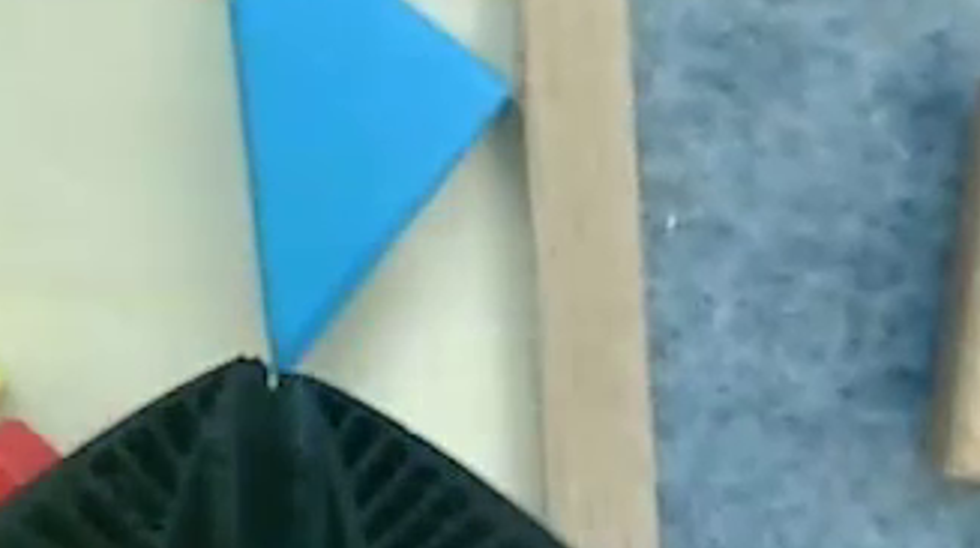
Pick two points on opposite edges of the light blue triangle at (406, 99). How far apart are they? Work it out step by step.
Physical span ≈ 2.4 cm
Endpoints: (244, 117), (506, 88)
Apparent span = √((506 - 244)² + (117 - 88)²) = 264 px
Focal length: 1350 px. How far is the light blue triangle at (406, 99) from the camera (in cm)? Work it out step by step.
Depth = focal length · physical span / apparent span = 1350 · 2.4 / 264 = 12.3 cm
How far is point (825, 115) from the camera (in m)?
0.12
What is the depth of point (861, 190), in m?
0.12
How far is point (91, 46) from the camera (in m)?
0.13
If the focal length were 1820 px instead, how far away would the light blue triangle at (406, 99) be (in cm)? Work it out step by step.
Depth = focal length · physical span / apparent span = 1820 · 2.4 / 264 = 16.5 cm
